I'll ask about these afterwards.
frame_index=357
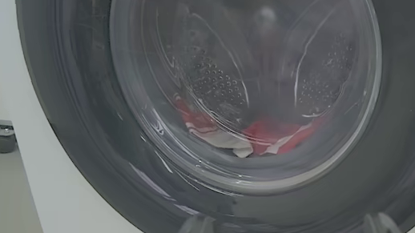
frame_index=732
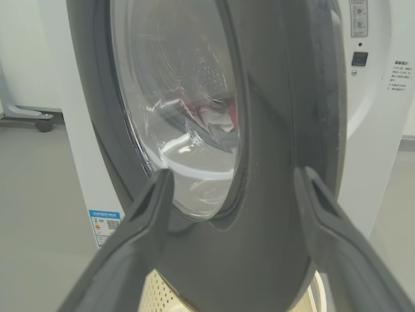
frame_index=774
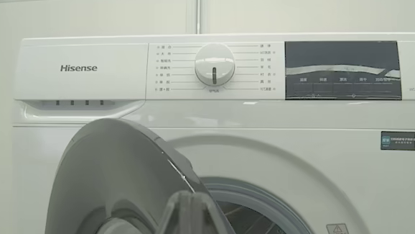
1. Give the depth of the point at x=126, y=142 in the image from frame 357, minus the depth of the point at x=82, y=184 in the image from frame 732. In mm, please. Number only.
-104
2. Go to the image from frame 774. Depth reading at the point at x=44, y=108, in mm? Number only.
460
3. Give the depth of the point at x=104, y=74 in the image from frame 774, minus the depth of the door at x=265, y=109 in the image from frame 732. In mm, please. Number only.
338
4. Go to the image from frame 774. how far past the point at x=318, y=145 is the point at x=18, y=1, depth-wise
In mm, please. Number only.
671
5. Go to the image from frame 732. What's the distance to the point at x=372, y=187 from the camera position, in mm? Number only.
512
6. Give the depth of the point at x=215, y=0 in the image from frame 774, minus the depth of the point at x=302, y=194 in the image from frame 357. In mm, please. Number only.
615
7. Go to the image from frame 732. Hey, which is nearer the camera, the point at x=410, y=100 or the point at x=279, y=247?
point at x=279, y=247
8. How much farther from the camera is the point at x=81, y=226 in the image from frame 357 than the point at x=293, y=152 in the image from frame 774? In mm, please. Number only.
109
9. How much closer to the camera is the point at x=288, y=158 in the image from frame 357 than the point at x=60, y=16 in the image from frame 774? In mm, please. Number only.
624
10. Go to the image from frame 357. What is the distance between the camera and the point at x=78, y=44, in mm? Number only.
456
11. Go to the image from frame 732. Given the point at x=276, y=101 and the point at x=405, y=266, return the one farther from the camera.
point at x=405, y=266
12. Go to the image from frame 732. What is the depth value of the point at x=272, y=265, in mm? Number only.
172
